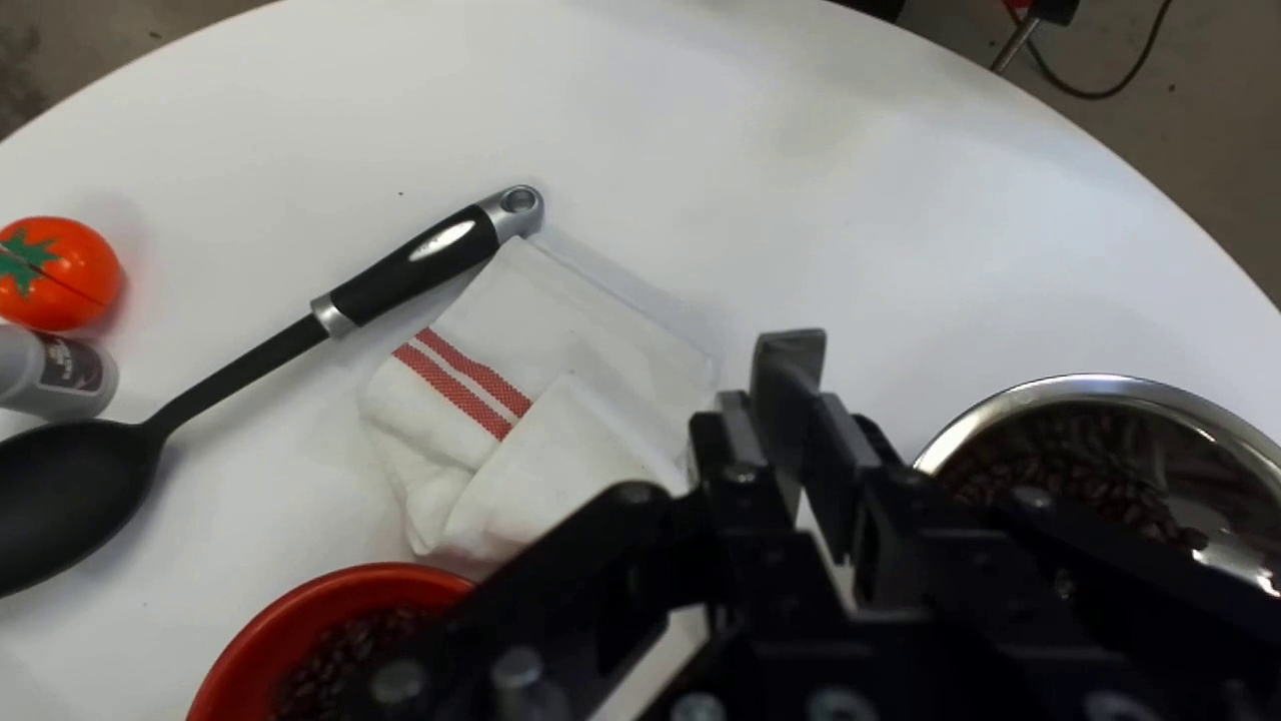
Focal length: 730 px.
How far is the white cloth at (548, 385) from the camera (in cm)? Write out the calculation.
Real span ≈ 15.7 cm
Endpoints: (377, 454), (673, 335)
Span in the image = √((673 - 377)² + (454 - 335)²) = 319 px
Depth = focal length · real span / span in the image = 730 · 15.7 / 319 = 35.9 cm
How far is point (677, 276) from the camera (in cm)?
39.9
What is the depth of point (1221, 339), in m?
0.391
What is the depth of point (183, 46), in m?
0.440
